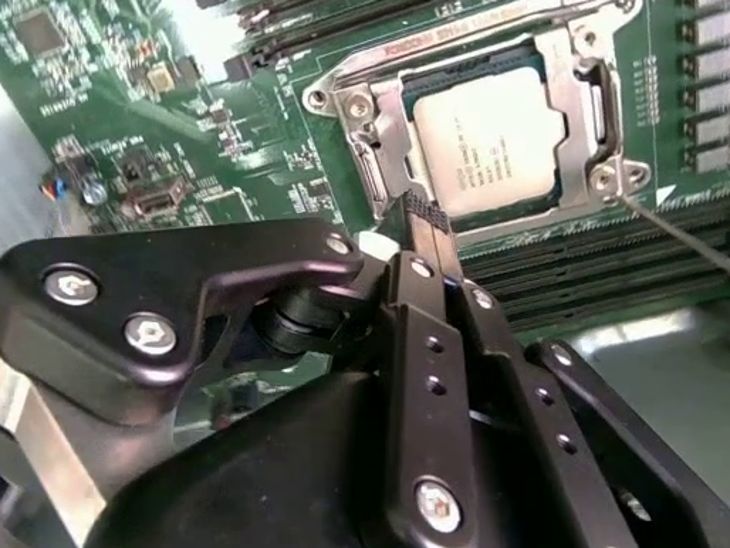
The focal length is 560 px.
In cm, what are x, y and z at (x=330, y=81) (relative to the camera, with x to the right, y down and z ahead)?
(-1.1, -6.0, 17.3)

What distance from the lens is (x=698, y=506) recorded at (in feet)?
0.294

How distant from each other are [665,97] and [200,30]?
144 millimetres

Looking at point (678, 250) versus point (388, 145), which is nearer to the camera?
point (388, 145)

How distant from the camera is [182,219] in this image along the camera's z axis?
204mm

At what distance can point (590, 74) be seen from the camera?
167 millimetres

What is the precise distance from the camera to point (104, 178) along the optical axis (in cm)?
19.5

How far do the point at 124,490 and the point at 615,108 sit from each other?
0.542 feet

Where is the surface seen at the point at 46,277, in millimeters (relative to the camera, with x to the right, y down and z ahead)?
(-41, 0, 72)

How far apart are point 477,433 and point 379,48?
0.121 meters

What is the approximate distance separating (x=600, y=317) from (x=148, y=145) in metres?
0.180

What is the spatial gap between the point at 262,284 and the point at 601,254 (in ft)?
0.490

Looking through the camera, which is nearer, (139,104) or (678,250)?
(139,104)

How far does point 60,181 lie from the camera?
0.576ft

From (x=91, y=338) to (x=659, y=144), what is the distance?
0.180 meters

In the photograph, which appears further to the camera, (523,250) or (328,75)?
(523,250)

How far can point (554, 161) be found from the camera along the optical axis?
0.586ft

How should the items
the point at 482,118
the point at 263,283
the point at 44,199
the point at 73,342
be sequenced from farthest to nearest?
the point at 44,199
the point at 482,118
the point at 263,283
the point at 73,342

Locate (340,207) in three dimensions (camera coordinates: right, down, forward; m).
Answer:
(-0.009, -0.023, 0.199)

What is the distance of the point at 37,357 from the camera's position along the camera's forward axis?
69 mm

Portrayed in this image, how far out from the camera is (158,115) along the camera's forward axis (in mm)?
182

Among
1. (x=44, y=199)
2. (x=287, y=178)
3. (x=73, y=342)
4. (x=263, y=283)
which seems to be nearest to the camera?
(x=73, y=342)

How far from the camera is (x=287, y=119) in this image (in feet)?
0.594
